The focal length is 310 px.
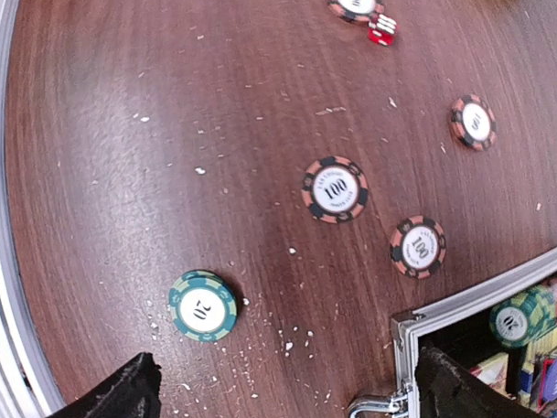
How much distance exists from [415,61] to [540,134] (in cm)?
13.7

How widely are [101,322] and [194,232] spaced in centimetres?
9.2

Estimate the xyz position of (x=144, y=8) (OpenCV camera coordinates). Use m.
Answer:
(-0.098, -0.145, 0.178)

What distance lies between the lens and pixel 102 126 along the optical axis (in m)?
0.176

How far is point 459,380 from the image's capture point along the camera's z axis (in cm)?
6.5

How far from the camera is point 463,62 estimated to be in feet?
0.635

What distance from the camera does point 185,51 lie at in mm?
180

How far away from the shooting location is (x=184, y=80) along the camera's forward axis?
18.0cm

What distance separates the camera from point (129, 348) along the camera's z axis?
17.6 cm

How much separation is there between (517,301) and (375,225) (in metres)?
0.119

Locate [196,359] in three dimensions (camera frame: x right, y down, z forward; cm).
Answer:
(-5.3, 9.6, 17.9)

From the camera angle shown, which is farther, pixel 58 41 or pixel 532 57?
pixel 532 57

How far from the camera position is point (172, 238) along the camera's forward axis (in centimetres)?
17.9

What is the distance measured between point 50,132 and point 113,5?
0.345 ft

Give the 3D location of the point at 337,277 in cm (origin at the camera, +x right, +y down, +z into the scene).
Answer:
(3.6, 4.2, 18.5)

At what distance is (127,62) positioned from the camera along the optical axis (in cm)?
17.8

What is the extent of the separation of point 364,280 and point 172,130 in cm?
15.1

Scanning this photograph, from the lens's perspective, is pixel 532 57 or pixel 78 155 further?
pixel 532 57

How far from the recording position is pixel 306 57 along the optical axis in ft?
0.609

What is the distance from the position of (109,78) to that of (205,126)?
8.1cm
